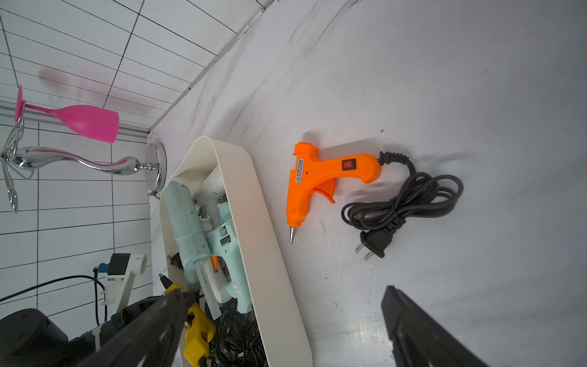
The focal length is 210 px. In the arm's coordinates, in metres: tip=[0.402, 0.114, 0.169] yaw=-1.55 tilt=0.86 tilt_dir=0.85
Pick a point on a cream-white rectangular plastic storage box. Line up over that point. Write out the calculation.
Cream-white rectangular plastic storage box: at (254, 228)
Where the gripper would land: (381, 248)
Offset right in the picture ~ -0.155 m
Offset up in the picture ~ 0.006 m
Picture right, in the arm's axes = (cos(yaw), sin(yaw)) = (cos(-1.55), sin(-1.55)) = (0.021, -1.000)
Picture up, in the arm's axes = (-sin(yaw), cos(yaw)) = (1.000, 0.021)
Move = offset right * picture right + offset up * picture up = -0.155 * (0.021, -1.000) + 0.006 * (1.000, 0.021) = (0.003, 0.155) m
Target = tip + move = (0.402, 0.114) + (0.003, 0.155) = (0.405, 0.269) m
Length of the move = sqrt(0.003**2 + 0.155**2) = 0.155 m
Lined up before the move (within 0.02 m)? 0.155 >= 0.02, so no
